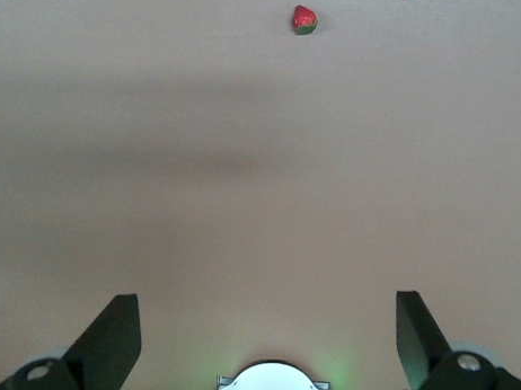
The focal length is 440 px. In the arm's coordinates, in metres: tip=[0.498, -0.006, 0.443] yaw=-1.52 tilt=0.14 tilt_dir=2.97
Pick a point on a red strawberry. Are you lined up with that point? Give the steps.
Red strawberry: pixel (306, 18)
Going straight down, the gripper lands at: (296, 99)
Offset right in the picture ≈ 0.014 m
Offset up in the picture ≈ 0.106 m
Picture right, in the arm's axes = (cos(yaw), sin(yaw)) = (cos(-1.52), sin(-1.52)) = (0.051, -0.999)
Picture up, in the arm's axes = (-sin(yaw), cos(yaw)) = (0.999, 0.051)
Move = offset right × picture right + offset up × picture up = 0.014 × (0.051, -0.999) + 0.106 × (0.999, 0.051) = (0.107, -0.009) m
Target = tip + move = (0.498, -0.006) + (0.107, -0.009) = (0.605, -0.015) m
Length of the move = √(0.107² + (-0.009)²) = 0.107 m
Lined up (within 0.02 m)? 0.107 ≥ 0.02, so no
